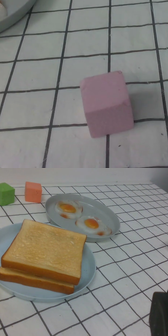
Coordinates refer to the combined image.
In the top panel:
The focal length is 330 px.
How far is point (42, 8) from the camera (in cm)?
40.3
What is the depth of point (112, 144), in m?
0.259
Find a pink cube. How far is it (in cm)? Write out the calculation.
Pixel: (107, 104)
Edges: (99, 74), (113, 133)
Apparent size = √((113 - 99)² + (133 - 74)²) = 61 px
Physical size ≈ 4.7 cm
Distance from the camera = focal length · physical size / apparent size = 330 · 4.7 / 61 = 25.4 cm
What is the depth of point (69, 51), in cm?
34.1
